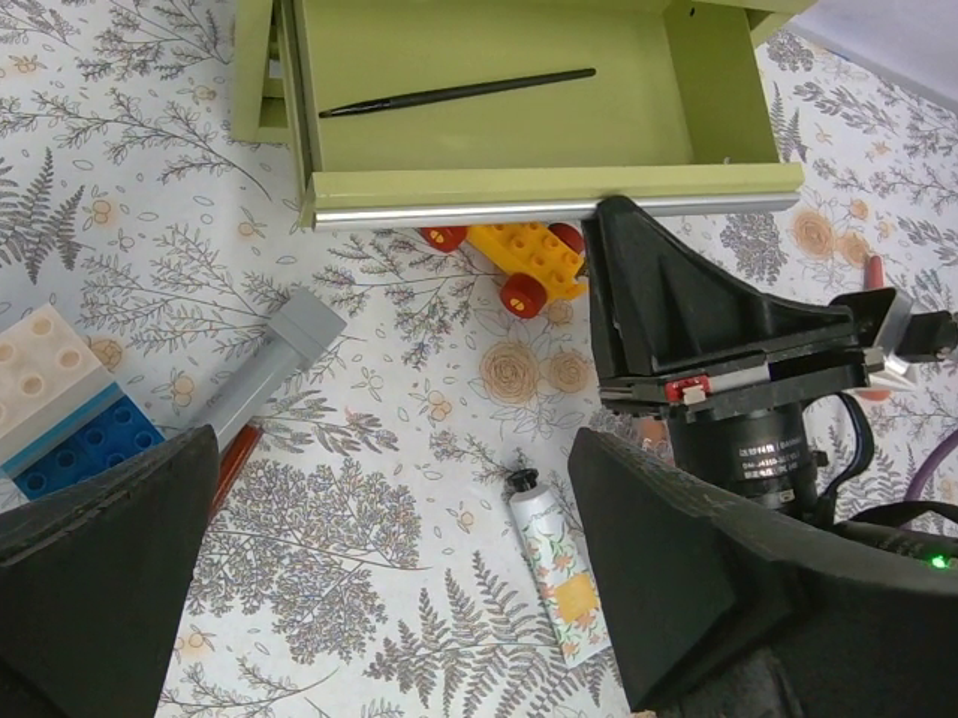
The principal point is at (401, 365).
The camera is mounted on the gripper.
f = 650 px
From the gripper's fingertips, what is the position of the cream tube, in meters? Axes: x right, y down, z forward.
(0.092, 0.096, 0.215)
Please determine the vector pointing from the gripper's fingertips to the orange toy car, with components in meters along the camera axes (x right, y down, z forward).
(0.081, -0.089, 0.240)
